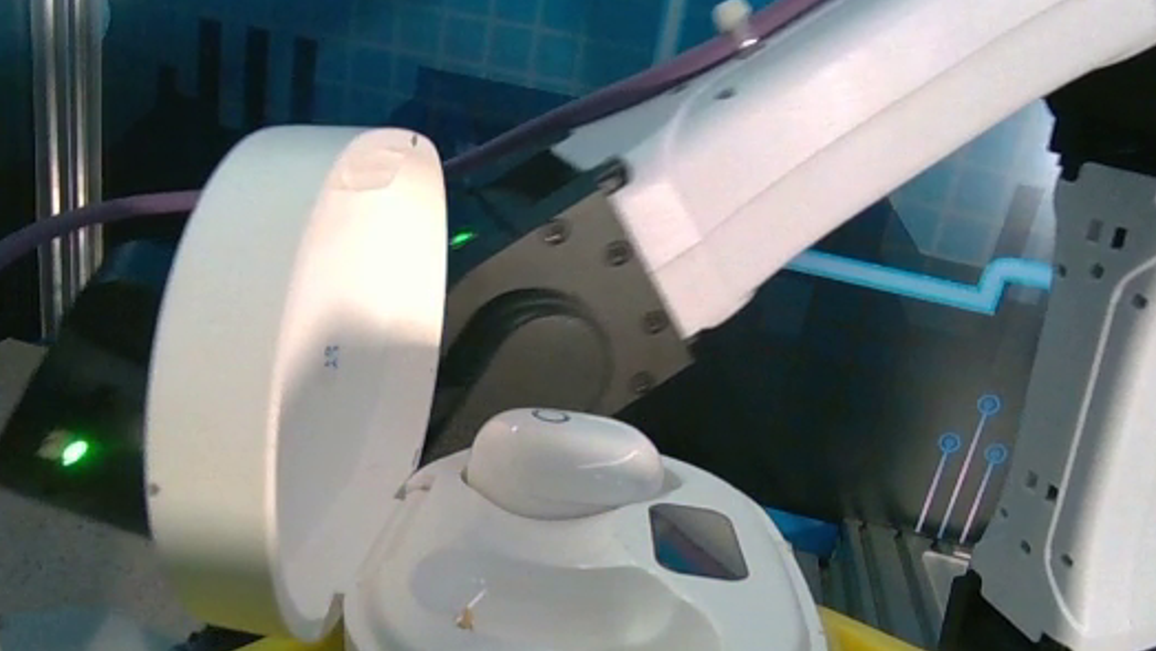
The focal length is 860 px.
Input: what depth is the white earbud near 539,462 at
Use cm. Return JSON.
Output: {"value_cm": 8}
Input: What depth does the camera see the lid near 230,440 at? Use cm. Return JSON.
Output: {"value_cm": 5}
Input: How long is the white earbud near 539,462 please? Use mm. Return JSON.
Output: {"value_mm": 20}
